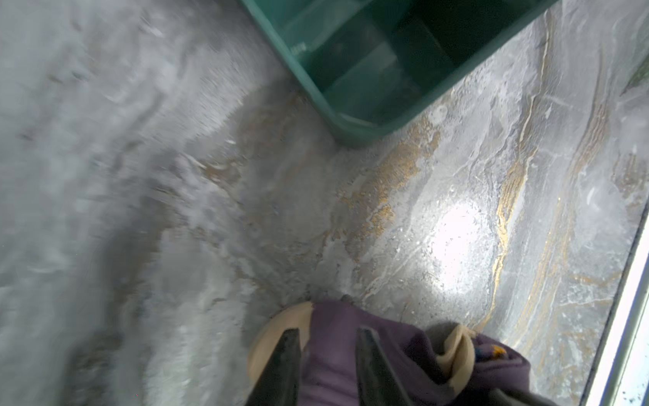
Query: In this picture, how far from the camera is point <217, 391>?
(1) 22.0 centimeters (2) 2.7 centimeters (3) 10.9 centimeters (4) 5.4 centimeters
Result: (1) 22.0 centimeters
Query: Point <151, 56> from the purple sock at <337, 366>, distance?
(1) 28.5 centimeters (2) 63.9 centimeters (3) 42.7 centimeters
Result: (1) 28.5 centimeters
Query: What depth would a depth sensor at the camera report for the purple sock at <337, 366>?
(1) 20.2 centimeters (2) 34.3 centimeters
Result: (1) 20.2 centimeters
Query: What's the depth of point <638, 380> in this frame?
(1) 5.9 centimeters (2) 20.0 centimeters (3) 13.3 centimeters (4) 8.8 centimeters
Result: (2) 20.0 centimeters
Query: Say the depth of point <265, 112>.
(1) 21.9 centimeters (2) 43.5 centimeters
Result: (1) 21.9 centimeters
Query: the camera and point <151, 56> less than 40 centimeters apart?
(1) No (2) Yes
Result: (2) Yes
